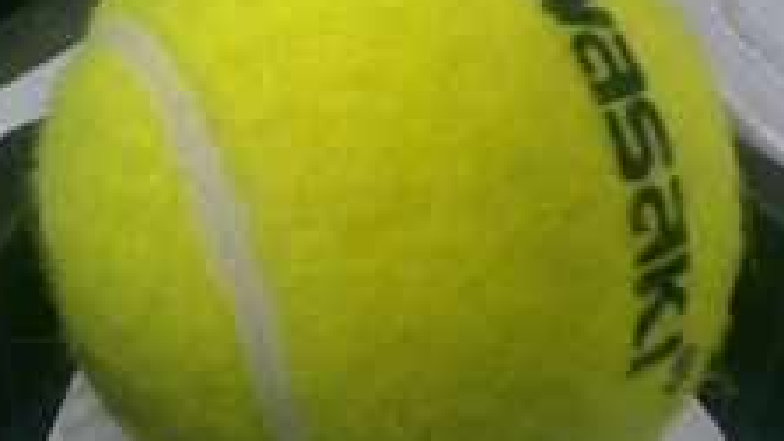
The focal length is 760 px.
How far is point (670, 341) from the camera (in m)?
0.05
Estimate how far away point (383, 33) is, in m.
0.04
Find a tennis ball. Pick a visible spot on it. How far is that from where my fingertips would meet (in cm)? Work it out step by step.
Where the fingertips would meet: pixel (363, 218), depth ≈ 11.2 cm
Tennis ball: pixel (383, 180), depth ≈ 4.3 cm
Ahead = object depth - fingertip depth = 4.3 - 11.2 = -6.9 cm
Right of the fingertips ≈ -0.4 cm
Down from the fingertips ≈ -0.6 cm
Total distance = √(ahead² + right² + down²) = √((-6.9)² + (-0.4)² + (-0.6)²) = 6.9 cm
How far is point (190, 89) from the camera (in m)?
0.05
